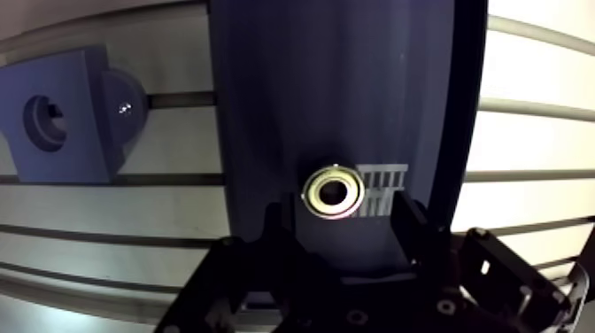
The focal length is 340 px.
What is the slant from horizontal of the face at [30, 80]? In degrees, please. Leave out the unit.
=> 4
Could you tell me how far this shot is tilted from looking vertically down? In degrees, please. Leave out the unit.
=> 27
